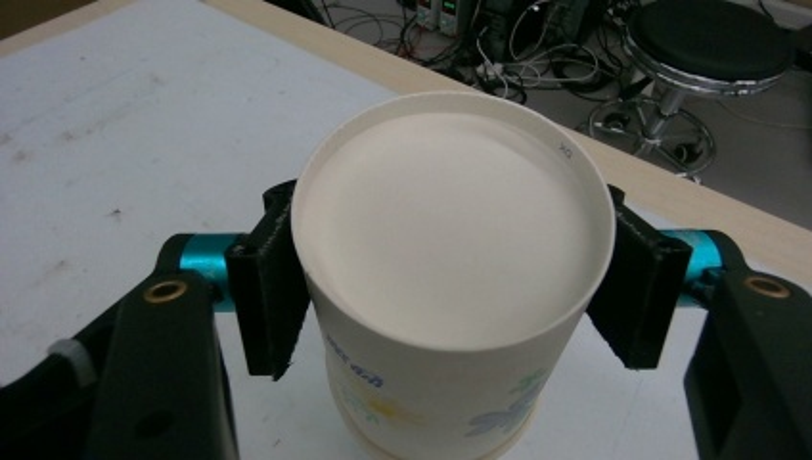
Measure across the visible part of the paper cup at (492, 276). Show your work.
Physical size ≈ 5.6 cm
Endpoints: (307, 276), (602, 276)
Size in pixels = 602 - 307 = 295 px
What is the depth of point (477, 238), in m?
0.086
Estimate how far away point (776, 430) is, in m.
0.050
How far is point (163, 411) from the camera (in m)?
0.047
